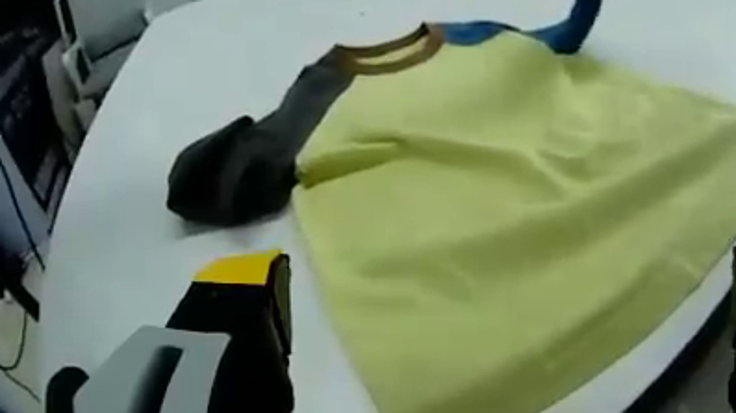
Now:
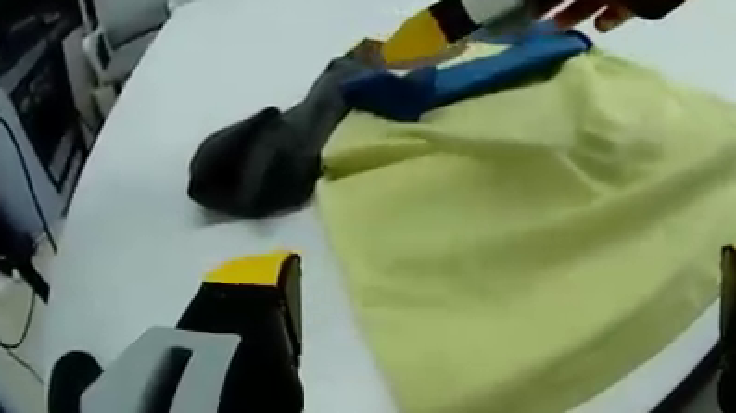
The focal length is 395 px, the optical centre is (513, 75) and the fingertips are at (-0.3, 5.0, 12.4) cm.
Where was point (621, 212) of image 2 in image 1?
[593, 207]
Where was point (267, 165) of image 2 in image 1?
[243, 174]
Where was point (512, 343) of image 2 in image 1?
[486, 342]
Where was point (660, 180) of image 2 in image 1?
[634, 174]
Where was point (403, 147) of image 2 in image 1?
[374, 153]
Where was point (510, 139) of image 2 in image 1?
[480, 141]
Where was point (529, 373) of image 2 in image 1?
[504, 371]
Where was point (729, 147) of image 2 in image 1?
[704, 139]
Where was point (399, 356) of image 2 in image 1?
[376, 358]
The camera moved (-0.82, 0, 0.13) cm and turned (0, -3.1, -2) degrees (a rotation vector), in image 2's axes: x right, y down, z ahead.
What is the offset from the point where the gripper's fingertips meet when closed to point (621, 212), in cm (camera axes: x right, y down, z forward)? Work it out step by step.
In image 1: (593, 207)
Lens distortion: too large to triangulate
Depth by eye ≈ 22.7 cm
Right of the camera ≈ 6.7 cm
Down from the camera ≈ 8.4 cm
Offset = (right, down, depth) - fingertips = (6.7, 8.4, 22.7) - (-0.3, 5.0, 12.4) = (7.0, 3.4, 10.3) cm
If I closed now, would that point be between the fingertips? no
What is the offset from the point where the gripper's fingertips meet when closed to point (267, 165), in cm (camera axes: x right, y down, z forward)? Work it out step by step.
In image 1: (243, 174)
Lens distortion: too large to triangulate
Depth by eye ≈ 23.3 cm
Right of the camera ≈ -17.2 cm
Down from the camera ≈ 6.3 cm
Offset = (right, down, depth) - fingertips = (-17.2, 6.3, 23.3) - (-0.3, 5.0, 12.4) = (-16.9, 1.3, 10.9) cm
If I closed now, would that point be between the fingertips? no
